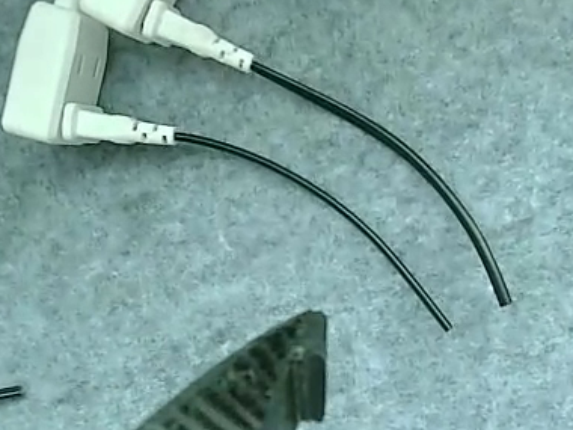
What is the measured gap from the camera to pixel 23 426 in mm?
309

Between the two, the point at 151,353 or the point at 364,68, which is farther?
the point at 151,353

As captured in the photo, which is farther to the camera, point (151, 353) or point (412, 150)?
point (151, 353)

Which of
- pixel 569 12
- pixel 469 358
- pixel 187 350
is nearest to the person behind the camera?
pixel 569 12

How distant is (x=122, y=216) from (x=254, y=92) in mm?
74

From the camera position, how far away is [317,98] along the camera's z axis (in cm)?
25.3

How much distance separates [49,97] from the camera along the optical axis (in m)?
0.26

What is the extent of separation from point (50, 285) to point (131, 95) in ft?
0.28

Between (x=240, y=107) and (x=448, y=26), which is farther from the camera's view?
(x=240, y=107)

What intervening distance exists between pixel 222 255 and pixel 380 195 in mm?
68

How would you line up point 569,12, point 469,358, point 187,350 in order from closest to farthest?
1. point 569,12
2. point 469,358
3. point 187,350

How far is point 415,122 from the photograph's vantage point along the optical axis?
0.25 metres

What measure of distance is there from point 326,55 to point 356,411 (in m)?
0.14

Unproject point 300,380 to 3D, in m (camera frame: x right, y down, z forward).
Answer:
(0.002, 0.026, 0.109)

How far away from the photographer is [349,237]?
0.26m

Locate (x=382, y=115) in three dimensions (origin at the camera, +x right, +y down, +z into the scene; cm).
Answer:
(3.6, -3.7, 25.1)

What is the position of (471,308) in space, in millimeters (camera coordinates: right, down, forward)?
(69, 35, 250)

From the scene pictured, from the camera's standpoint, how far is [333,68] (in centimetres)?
25.4

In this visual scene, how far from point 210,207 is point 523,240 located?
0.400 ft

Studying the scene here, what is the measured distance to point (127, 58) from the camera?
277 millimetres

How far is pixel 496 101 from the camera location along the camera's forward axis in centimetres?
23.9

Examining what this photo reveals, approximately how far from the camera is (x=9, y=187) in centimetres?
29.8

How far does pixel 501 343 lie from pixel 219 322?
11.1 cm
